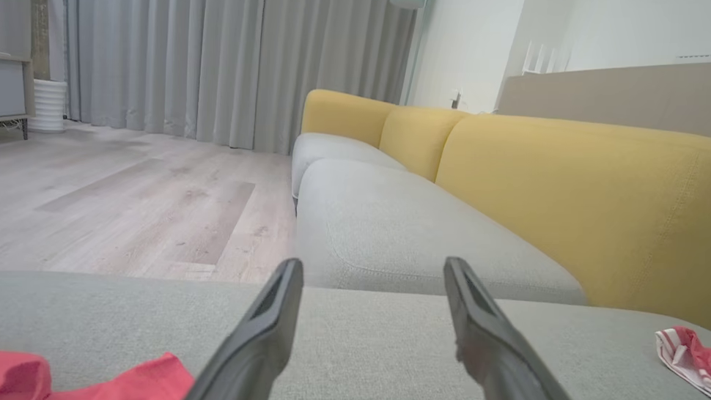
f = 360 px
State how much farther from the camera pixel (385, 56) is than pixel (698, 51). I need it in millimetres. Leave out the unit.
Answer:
2437
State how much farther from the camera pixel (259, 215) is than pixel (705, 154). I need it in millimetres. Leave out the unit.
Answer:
1126
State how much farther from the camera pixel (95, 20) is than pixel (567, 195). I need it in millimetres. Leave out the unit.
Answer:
2239
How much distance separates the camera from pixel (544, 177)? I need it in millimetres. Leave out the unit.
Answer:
963
